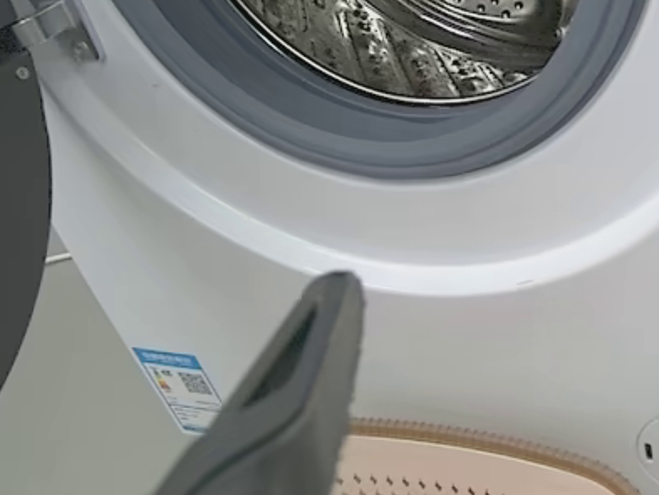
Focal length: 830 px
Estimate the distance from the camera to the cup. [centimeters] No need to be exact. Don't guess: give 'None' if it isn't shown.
None

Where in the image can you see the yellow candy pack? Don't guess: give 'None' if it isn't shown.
None

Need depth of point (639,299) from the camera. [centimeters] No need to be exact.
Approx. 48cm

